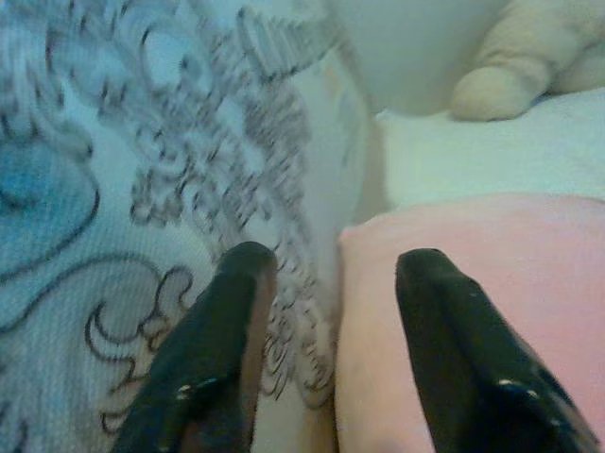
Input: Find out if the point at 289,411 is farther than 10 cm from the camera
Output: yes
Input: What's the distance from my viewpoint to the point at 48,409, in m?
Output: 0.086 m
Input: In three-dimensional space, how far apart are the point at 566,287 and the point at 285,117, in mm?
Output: 227 mm
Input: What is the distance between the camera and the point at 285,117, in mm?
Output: 315 mm
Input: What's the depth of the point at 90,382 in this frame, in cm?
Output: 9.6 cm
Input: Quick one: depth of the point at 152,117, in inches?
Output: 5.9 in
